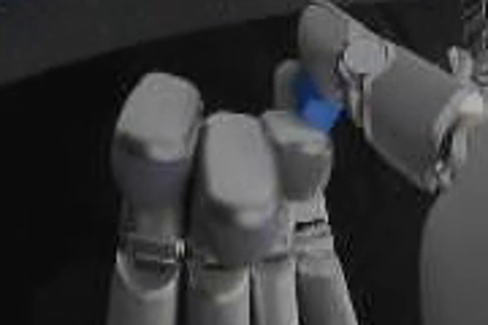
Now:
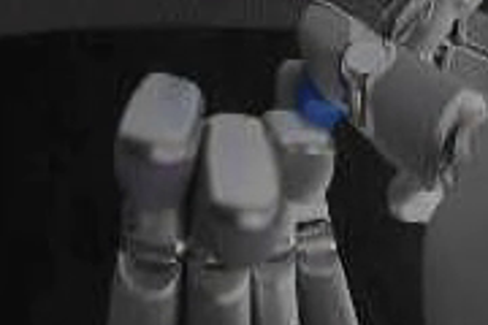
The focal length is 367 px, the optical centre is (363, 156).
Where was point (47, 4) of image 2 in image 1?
[134, 20]
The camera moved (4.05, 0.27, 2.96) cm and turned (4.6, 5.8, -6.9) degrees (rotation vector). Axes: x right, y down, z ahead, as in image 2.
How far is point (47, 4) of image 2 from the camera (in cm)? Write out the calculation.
Match in image 1: (134, 20)
Lens distortion: too large to triangulate
Depth ~ 19.5 cm
